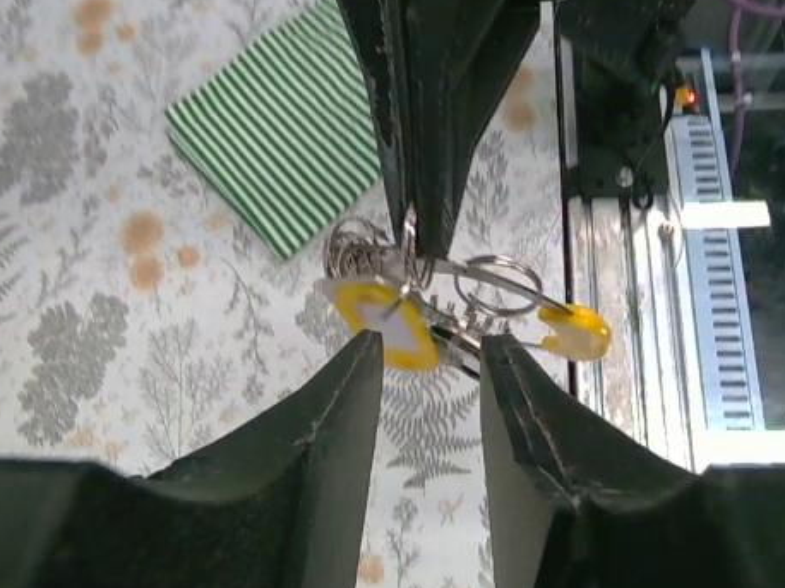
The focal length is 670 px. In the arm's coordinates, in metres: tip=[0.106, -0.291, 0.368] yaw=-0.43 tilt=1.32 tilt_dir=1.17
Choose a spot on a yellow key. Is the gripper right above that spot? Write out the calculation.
Yellow key: pixel (364, 304)
Where the gripper would land: (489, 501)
Offset right in the picture ~ -0.018 m
Offset up in the picture ~ 0.017 m
Picture right, in the arm's axes = (cos(yaw), sin(yaw)) = (cos(-0.43), sin(-0.43)) = (0.909, -0.417)
Picture up, in the arm's axes = (-sin(yaw), cos(yaw)) = (0.417, 0.909)
Move = offset right * picture right + offset up * picture up = -0.018 * (0.909, -0.417) + 0.017 * (0.417, 0.909) = (-0.009, 0.023) m
New position = tip + move = (0.106, -0.291) + (-0.009, 0.023) = (0.097, -0.268) m
Length of the move = sqrt((-0.009)**2 + 0.023**2) = 0.025 m
Lined up (within 0.02 m)? 0.025 >= 0.02, so no
